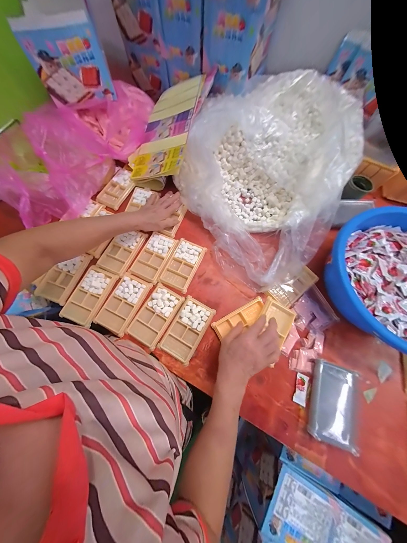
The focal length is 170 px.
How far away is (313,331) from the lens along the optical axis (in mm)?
409

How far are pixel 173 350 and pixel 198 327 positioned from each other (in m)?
0.076

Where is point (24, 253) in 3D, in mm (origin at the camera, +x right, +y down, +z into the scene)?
(-303, -30, 289)

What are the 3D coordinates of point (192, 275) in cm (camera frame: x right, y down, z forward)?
(-2.8, 1.1, 44.5)

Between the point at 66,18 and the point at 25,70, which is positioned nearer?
the point at 66,18

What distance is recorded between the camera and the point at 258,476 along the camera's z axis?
459mm

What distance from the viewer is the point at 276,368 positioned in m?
0.388

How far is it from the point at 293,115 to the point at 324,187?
0.914 ft

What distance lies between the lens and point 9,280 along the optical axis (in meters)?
0.246

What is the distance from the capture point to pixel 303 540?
370 mm

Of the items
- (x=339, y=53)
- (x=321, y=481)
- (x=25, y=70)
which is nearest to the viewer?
(x=321, y=481)

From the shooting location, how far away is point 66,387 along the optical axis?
173 millimetres

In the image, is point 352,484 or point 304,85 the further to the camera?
point 304,85

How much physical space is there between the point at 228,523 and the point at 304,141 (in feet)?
3.456

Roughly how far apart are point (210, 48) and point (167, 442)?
864 millimetres

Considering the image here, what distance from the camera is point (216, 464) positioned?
0.264 meters

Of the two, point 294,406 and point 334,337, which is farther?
point 334,337

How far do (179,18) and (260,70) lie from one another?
0.274 m

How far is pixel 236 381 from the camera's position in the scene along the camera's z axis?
302 mm

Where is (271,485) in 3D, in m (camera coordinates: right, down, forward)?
(0.163, 0.513, 0.410)

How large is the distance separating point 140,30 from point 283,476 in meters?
1.321

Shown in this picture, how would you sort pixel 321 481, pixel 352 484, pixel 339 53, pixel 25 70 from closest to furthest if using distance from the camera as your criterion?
1. pixel 352 484
2. pixel 321 481
3. pixel 339 53
4. pixel 25 70

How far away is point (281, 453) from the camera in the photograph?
1.394 feet
